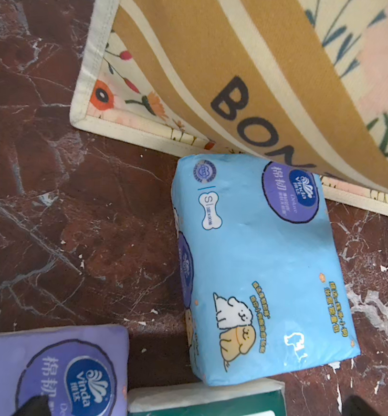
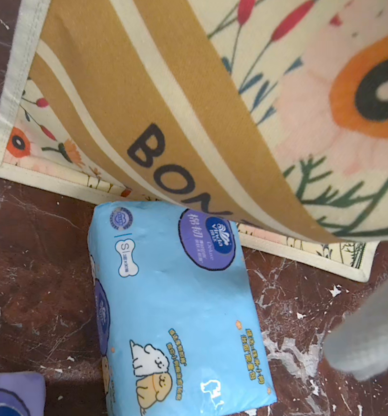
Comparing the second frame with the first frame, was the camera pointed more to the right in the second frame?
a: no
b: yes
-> b
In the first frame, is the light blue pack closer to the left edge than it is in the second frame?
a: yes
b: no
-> b
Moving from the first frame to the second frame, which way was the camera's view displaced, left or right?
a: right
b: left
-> a
